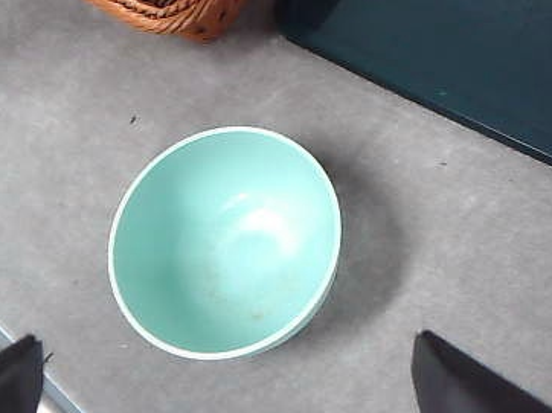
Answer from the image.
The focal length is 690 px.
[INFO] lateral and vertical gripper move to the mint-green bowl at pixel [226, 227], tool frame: Left by 0.1 cm / down by 8.9 cm
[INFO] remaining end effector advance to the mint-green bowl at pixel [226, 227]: 25.4 cm
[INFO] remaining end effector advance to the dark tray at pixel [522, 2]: 29.6 cm
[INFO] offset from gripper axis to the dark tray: Right by 16.6 cm / up by 3.1 cm
